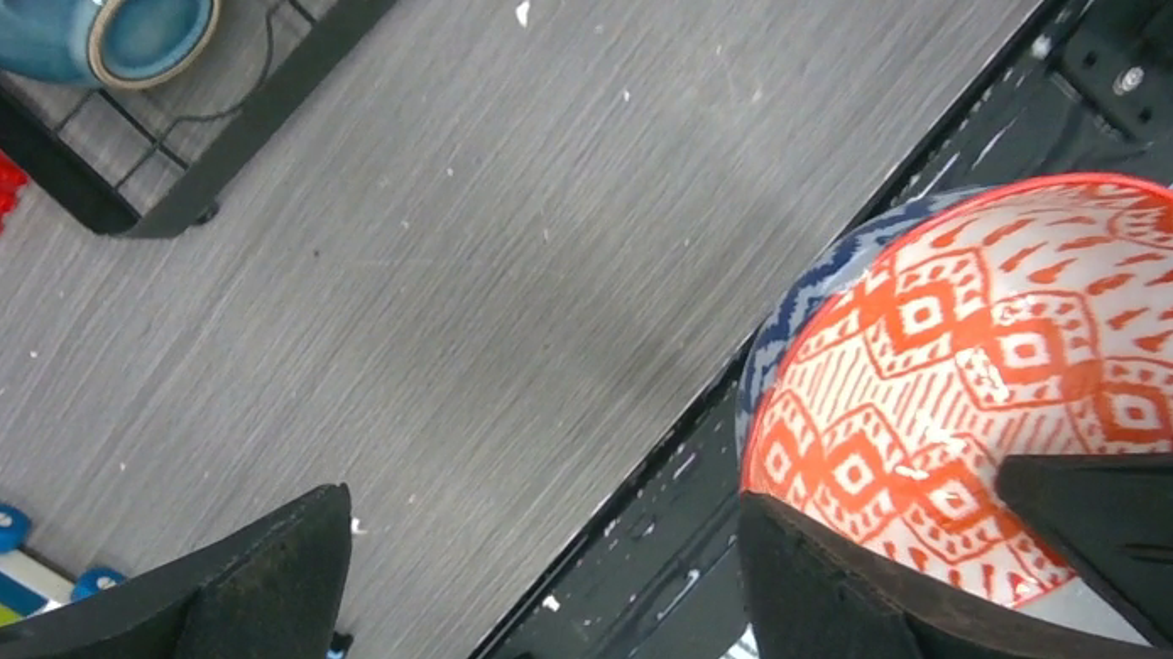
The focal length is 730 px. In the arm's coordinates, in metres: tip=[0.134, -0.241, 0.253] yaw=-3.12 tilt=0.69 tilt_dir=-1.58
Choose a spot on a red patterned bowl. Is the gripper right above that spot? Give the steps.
Red patterned bowl: pixel (1035, 333)
Spot straight below the gripper: (539, 361)
Gap right in the picture ≈ 0.132 m
Gap up in the picture ≈ 0.029 m
Picture right, in the arm's axes = (cos(yaw), sin(yaw)) = (cos(-3.12), sin(-3.12)) = (-1.000, -0.022)
Picture up, in the arm's axes = (-sin(yaw), cos(yaw)) = (0.022, -1.000)
Move = gap right * picture right + gap up * picture up = 0.132 * (-1.000, -0.022) + 0.029 * (0.022, -1.000) = (-0.131, -0.032) m
Goal = tip + move = (0.134, -0.241) + (-0.131, -0.032) = (0.003, -0.273) m
Length of the move = sqrt((-0.131)^2 + (-0.032)^2) = 0.135 m
Lined up (within 0.02 m)? 0.135 >= 0.02, so no
